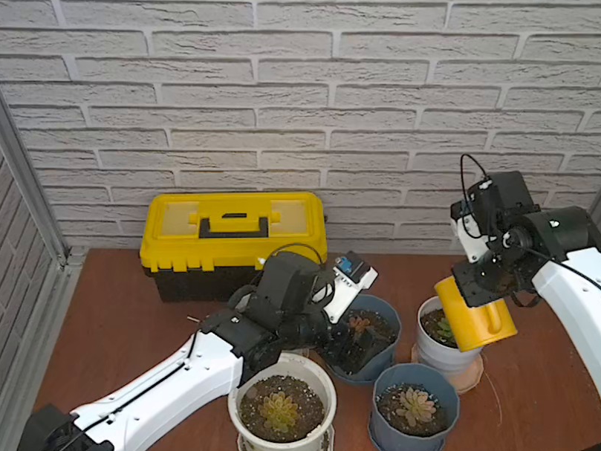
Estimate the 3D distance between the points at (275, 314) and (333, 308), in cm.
11.1
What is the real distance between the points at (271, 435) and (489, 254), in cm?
42.7
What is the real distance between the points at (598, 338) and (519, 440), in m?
0.50
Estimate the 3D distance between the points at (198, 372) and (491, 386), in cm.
66.9
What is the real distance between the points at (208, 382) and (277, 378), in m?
0.37
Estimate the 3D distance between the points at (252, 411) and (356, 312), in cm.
28.1
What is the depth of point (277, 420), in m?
0.84
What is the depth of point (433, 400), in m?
0.91
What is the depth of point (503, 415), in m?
0.98
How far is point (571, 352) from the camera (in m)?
1.07
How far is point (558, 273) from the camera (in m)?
0.54
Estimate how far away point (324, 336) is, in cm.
71.5
